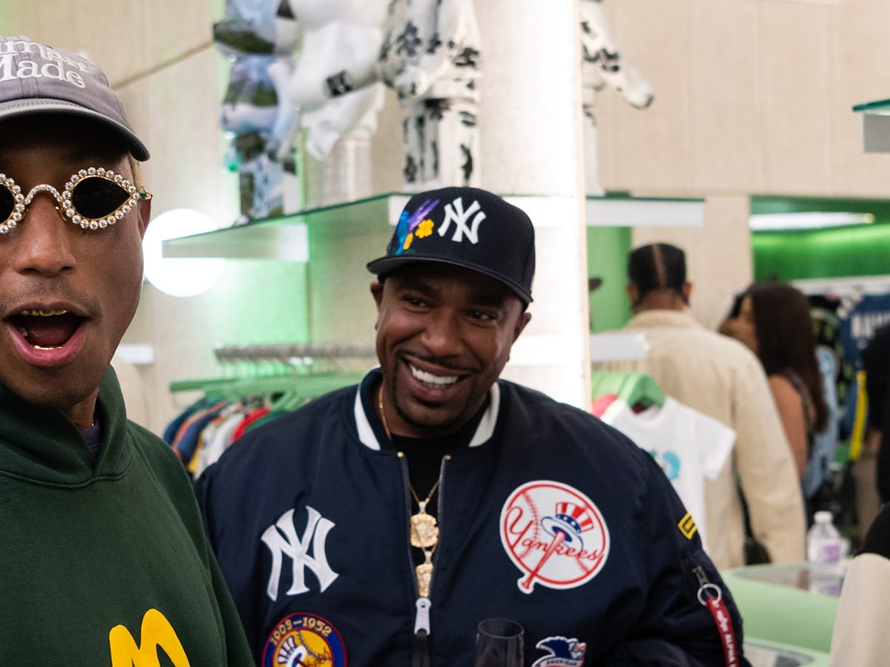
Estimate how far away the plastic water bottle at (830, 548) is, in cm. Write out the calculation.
Edge pixels: (829, 511), (821, 593)
Physical span ≈ 15.0 cm
Apparent span = sqrt((829 - 821)^2 + (593 - 511)^2) = 82 px
Focal length ≈ 1390 px
Distance from the camera = focal length * physical span / apparent span = 1390 * 15.0 / 82 = 254.3 cm
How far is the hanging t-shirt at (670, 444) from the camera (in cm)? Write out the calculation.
Edge pixels: (601, 396), (705, 510)
Physical span ≈ 30.7 cm
Apparent span = sqrt((705 - 601)^2 + (510 - 396)^2) = 154 px
Distance from the camera = focal length * physical span / apparent span = 1390 * 30.7 / 154 = 277.1 cm
